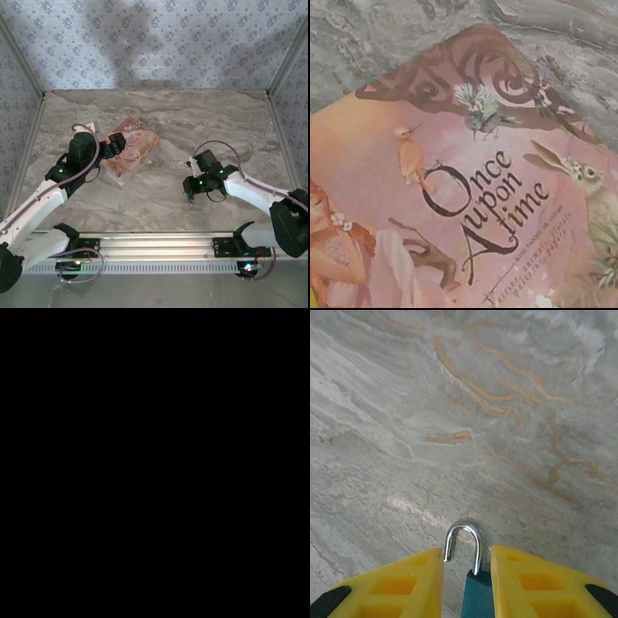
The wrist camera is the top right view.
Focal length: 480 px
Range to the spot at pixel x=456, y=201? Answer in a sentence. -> From where the picture was taken, the spot at pixel x=456, y=201 is about 247 millimeters away.
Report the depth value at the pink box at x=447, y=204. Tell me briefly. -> The depth of the pink box at x=447, y=204 is 244 millimeters.
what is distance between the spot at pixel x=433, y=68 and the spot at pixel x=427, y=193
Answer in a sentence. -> The straight-line distance between the spot at pixel x=433, y=68 and the spot at pixel x=427, y=193 is 78 millimeters.
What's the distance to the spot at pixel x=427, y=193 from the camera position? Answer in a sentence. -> The camera's distance to the spot at pixel x=427, y=193 comes out to 243 millimeters.
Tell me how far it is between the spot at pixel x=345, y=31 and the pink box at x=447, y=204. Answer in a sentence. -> As the crow flies, the spot at pixel x=345, y=31 to the pink box at x=447, y=204 is 191 millimeters.
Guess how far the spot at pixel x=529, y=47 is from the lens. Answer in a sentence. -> Relative to the camera, the spot at pixel x=529, y=47 sits at a depth of 441 millimeters.
